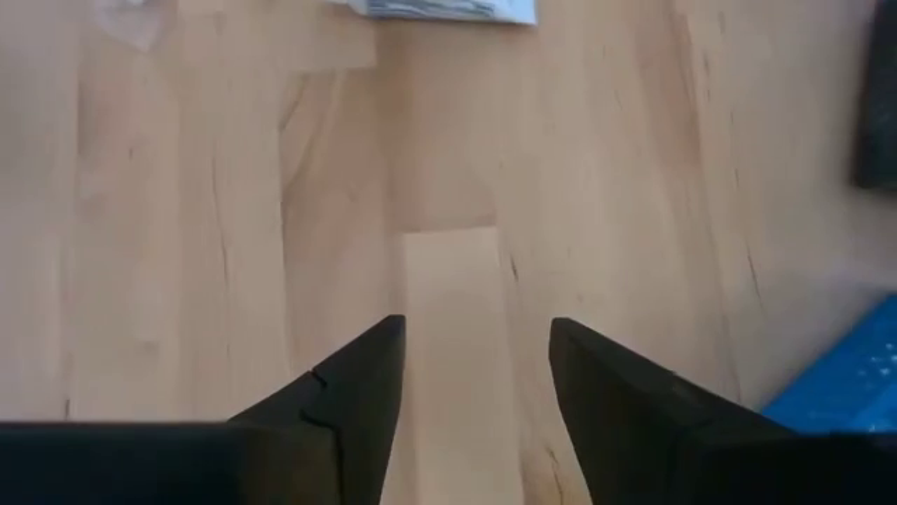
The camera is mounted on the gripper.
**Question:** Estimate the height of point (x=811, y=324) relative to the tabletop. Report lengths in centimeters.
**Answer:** 0

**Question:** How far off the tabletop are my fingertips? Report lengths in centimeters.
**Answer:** 8

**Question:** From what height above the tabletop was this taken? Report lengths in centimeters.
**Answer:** 19

